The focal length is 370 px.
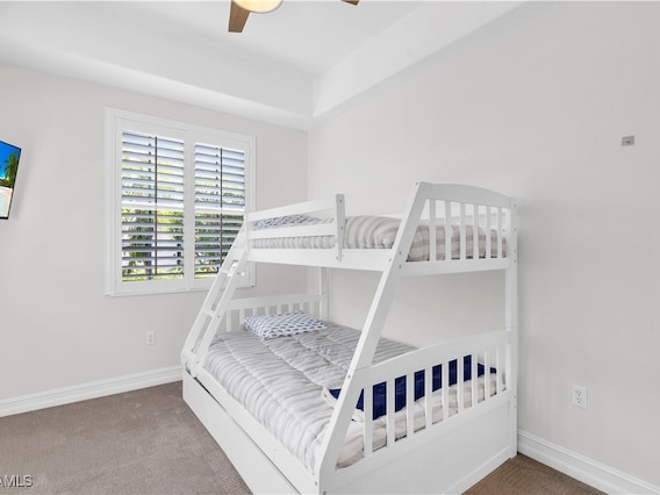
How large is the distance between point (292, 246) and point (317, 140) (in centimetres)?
203

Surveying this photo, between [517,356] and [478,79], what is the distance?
1.69m

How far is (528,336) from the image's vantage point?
2.10 m

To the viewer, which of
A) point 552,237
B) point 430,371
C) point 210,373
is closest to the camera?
point 430,371

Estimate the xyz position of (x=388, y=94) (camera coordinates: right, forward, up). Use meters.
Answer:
(0.47, 2.96, 1.22)

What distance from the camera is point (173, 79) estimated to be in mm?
2734

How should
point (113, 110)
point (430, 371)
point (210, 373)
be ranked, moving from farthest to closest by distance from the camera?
point (113, 110)
point (210, 373)
point (430, 371)

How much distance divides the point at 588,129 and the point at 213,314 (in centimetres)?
248

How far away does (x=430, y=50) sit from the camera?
2.40 meters

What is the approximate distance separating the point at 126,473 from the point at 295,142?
311cm

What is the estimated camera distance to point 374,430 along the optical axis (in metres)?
1.53

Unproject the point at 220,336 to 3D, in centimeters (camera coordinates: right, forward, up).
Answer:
(-85, 282, -68)

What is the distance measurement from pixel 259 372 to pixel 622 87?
232cm

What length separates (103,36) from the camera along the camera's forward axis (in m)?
2.46

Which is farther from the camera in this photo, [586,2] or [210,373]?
[210,373]

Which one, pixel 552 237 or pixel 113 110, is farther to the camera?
pixel 113 110

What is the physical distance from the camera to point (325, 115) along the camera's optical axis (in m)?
3.48

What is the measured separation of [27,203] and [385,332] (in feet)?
9.09

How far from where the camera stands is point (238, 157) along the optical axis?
3.49m

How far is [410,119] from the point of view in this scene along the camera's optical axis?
2782 millimetres

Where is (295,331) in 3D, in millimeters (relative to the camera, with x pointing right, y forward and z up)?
(-271, 2892, -662)

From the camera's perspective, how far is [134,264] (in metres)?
2.96
